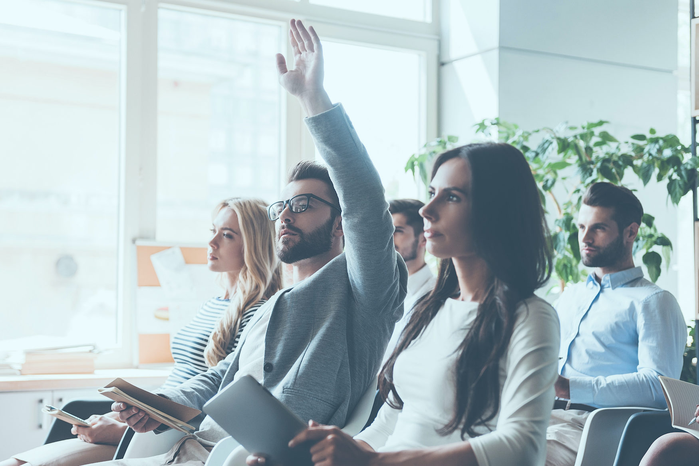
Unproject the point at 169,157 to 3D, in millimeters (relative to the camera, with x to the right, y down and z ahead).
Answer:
(-1017, -427, 3727)

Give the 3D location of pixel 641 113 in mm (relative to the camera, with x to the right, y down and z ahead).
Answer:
(1880, -766, 4242)

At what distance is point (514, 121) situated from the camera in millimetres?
3906

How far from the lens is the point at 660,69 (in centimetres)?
430

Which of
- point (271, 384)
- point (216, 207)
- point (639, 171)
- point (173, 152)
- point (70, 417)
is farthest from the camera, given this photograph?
point (173, 152)

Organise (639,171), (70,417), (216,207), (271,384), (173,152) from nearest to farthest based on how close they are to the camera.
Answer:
(271,384)
(70,417)
(216,207)
(639,171)
(173,152)

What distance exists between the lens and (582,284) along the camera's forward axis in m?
2.78

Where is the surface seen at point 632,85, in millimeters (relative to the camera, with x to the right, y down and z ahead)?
(1817, -947, 4234)

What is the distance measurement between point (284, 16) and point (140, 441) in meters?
2.82

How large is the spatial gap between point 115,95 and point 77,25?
0.41 meters

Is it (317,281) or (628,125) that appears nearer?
(317,281)

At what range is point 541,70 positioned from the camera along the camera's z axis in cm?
401

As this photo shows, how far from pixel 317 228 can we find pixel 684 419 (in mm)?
1196

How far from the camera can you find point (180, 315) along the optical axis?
3.51 metres

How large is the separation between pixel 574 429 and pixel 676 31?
3.22 metres

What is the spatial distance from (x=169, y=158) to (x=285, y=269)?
4.62ft

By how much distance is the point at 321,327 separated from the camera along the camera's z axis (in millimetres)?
1618

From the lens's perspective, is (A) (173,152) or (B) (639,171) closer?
(B) (639,171)

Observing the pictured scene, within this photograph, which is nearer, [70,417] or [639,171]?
[70,417]

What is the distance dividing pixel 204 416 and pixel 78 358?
1.48 meters

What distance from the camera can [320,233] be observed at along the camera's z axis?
179 centimetres

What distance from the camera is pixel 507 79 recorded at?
3.90 meters

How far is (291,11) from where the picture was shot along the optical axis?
4.00 metres
